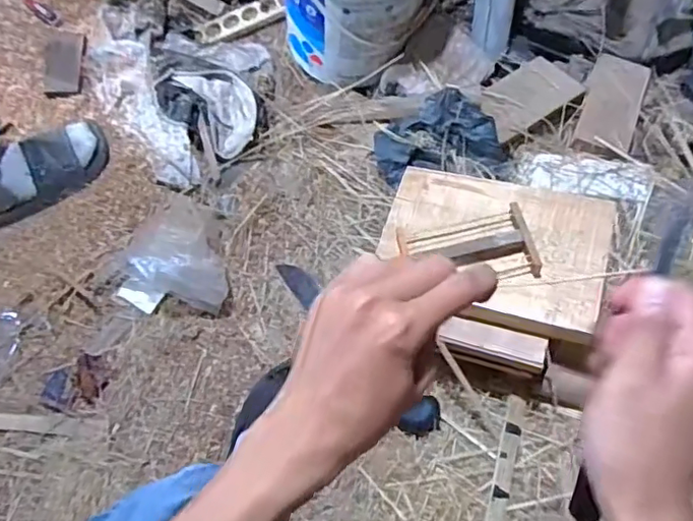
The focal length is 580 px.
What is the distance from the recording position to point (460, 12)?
129.4cm

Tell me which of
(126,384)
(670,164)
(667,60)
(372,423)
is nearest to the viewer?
(372,423)

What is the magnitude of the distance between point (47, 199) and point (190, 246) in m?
0.344

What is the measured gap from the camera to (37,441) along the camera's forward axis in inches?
32.76

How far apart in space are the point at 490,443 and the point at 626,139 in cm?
61.3

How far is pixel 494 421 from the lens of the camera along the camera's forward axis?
2.646 feet

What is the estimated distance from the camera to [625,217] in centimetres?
93.4

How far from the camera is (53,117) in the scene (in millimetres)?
1106

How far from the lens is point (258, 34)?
1.233 meters

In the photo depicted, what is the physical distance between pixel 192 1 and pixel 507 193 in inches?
33.79

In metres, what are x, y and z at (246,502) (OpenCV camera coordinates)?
(-0.049, 0.118, 0.282)

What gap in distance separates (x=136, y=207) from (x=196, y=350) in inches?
11.41

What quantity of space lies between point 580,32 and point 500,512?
2.919ft

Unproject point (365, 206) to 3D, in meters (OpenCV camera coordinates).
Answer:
(0.033, -0.095, 1.009)

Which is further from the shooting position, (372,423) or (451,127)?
(451,127)

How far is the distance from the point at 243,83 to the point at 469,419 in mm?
710

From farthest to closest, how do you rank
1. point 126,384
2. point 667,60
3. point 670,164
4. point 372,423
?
point 667,60 → point 670,164 → point 126,384 → point 372,423

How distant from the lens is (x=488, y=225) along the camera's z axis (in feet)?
2.491

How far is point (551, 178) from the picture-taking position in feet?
3.282

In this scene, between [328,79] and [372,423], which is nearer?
[372,423]

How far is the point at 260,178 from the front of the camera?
102.4 cm

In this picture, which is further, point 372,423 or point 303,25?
point 303,25

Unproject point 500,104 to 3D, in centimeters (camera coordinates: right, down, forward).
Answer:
(28.1, -28.5, 105.4)
